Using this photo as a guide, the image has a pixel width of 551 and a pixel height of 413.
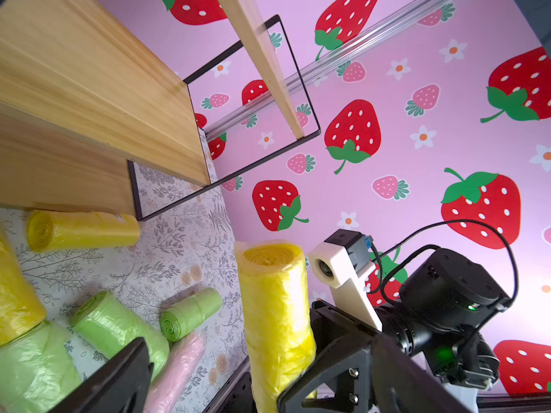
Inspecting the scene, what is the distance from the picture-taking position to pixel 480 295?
21.0cm

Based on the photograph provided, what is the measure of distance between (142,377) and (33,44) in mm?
263

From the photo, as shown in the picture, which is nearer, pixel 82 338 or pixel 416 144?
pixel 82 338

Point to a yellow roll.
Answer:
[274,315]

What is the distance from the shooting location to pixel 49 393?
21.1cm

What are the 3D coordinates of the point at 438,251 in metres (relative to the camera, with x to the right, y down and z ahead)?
(0.166, 0.044, 0.243)

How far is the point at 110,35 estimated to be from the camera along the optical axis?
278mm

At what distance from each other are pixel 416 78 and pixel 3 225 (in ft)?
2.96

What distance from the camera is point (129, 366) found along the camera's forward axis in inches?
2.62

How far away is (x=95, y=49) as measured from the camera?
0.25 m

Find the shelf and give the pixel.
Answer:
(50,88)

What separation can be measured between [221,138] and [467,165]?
0.76m

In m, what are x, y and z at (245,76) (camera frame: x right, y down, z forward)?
(-0.094, -0.368, 0.711)

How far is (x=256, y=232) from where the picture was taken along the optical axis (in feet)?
2.63

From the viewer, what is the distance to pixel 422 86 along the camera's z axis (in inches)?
26.51

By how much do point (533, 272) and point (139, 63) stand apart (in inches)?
35.57

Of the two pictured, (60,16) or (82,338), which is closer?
(60,16)

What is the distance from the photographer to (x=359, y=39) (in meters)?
0.71

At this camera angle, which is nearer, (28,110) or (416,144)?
(28,110)
